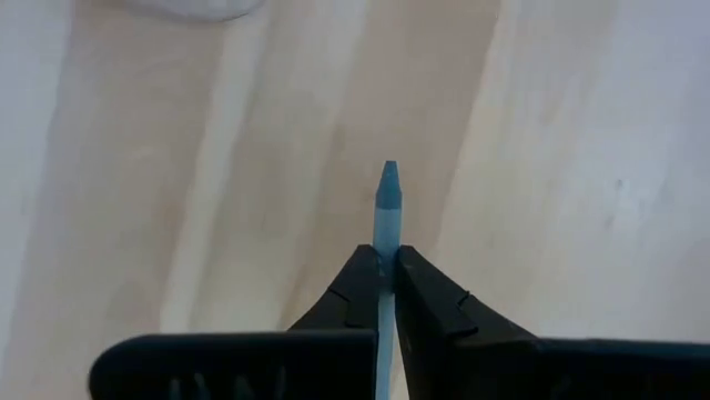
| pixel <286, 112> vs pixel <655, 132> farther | pixel <655, 132> |
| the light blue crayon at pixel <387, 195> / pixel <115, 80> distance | 4 inches |
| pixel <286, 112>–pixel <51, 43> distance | 3 inches |
